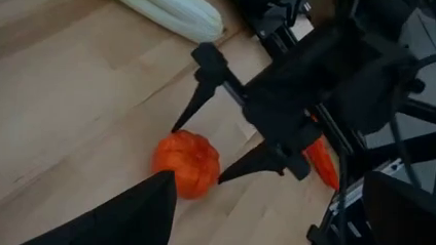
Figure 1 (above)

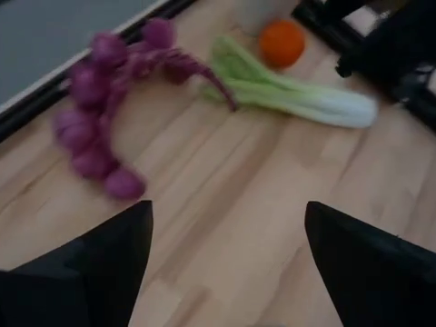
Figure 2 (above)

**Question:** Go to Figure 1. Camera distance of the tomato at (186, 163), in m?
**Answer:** 0.355m

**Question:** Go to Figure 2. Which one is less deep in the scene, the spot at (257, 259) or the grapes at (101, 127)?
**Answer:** the grapes at (101, 127)

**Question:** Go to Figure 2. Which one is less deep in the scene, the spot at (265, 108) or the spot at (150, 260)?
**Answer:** the spot at (150, 260)

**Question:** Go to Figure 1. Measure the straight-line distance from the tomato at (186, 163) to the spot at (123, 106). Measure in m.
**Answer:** 0.107m

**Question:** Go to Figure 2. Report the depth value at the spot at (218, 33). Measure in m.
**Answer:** 0.522m

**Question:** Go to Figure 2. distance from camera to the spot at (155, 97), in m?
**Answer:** 0.436m

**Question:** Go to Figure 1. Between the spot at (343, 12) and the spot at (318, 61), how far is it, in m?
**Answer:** 0.049m

